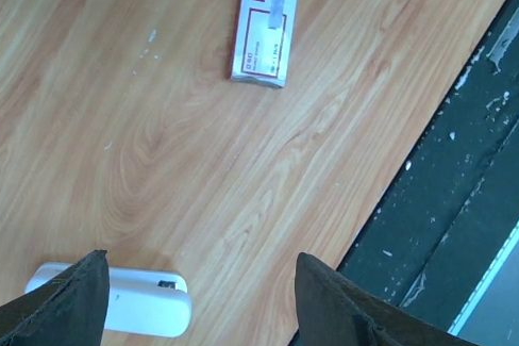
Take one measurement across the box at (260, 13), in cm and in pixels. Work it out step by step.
True size ≈ 3.9 cm
Edge pixels: (238, 11), (294, 18)
Apparent size = sqrt((294 - 238)^2 + (18 - 11)^2) = 56 px
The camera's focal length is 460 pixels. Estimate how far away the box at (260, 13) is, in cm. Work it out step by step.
Depth = focal length * true size / apparent size = 460 * 3.9 / 56 = 32.0 cm
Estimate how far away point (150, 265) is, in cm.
33.5
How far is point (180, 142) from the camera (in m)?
0.325
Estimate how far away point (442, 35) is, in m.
0.350
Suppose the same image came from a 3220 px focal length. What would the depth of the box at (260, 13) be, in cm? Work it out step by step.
Depth = focal length * true size / apparent size = 3220 * 3.9 / 56 = 224.2 cm
